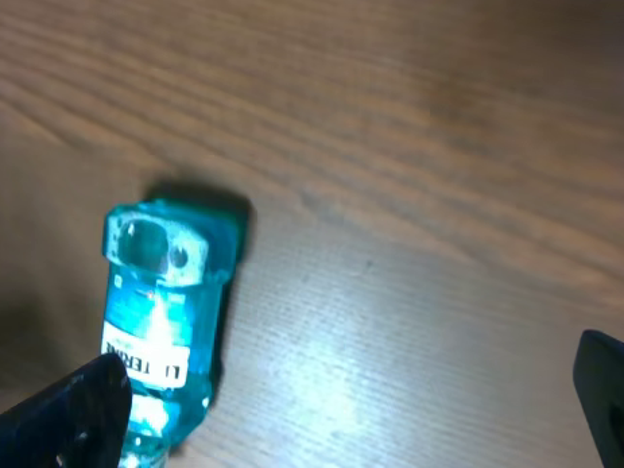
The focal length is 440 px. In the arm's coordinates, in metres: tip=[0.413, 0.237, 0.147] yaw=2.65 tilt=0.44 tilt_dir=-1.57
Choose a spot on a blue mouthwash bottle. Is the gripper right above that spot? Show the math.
Blue mouthwash bottle: at (171, 240)
Going straight down, the gripper lands at: (401, 273)
Offset right in the picture ≈ -0.119 m
Offset up in the picture ≈ 0.019 m
Picture right, in the arm's axes = (cos(yaw), sin(yaw)) = (cos(2.65), sin(2.65)) = (-0.882, 0.472)
Picture up, in the arm's axes = (-sin(yaw), cos(yaw)) = (-0.472, -0.882)
Move = offset right · picture right + offset up · picture up = -0.119 · (-0.882, 0.472) + 0.019 · (-0.472, -0.882) = (0.096, -0.073) m
Goal = tip + move = (0.413, 0.237) + (0.096, -0.073) = (0.509, 0.164) m
Length of the move = √(0.096² + (-0.073)²) = 0.121 m
Lined up (within 0.02 m)? 0.121 ≥ 0.02, so no
